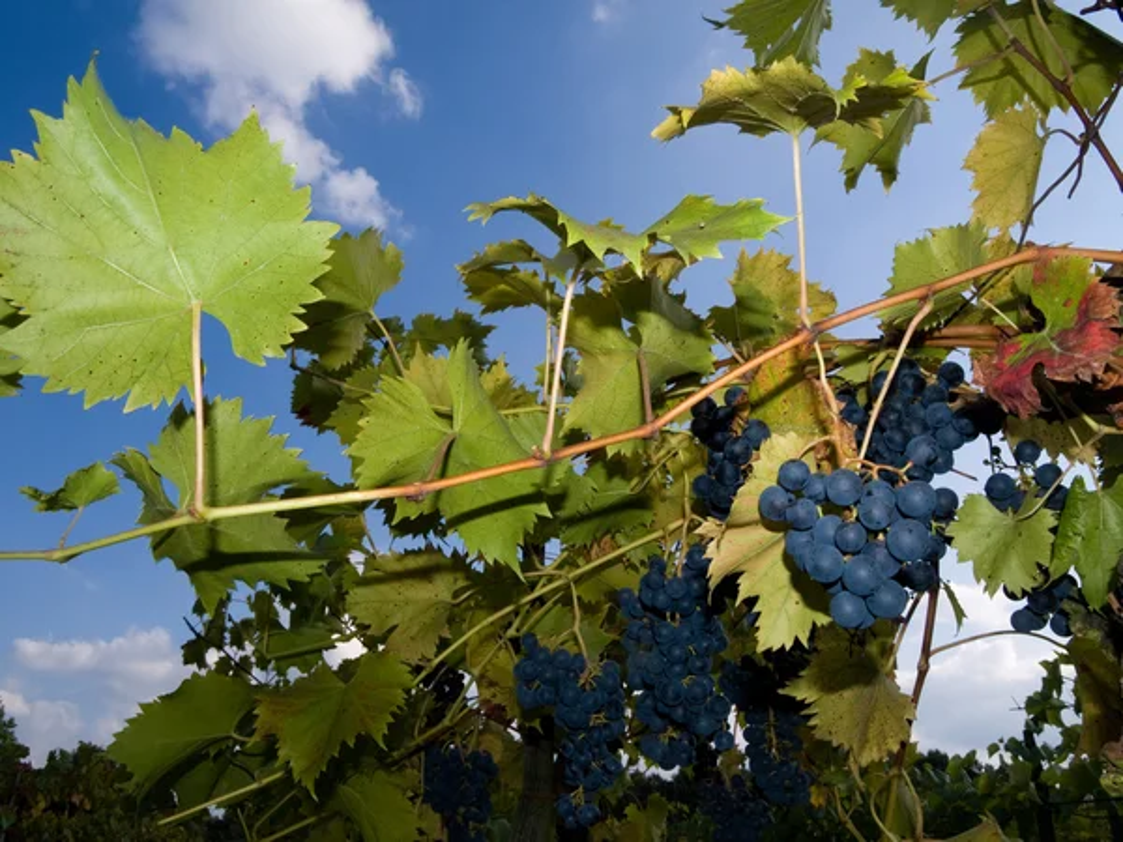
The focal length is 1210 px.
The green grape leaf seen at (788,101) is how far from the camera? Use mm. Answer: 630 millimeters
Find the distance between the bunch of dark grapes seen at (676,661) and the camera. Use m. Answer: 0.829 meters
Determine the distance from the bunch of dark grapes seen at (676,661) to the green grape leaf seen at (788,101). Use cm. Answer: 38.9 centimeters
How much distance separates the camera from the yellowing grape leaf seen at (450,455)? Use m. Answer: 0.738 meters
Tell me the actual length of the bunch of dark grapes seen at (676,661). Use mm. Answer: 144 millimeters
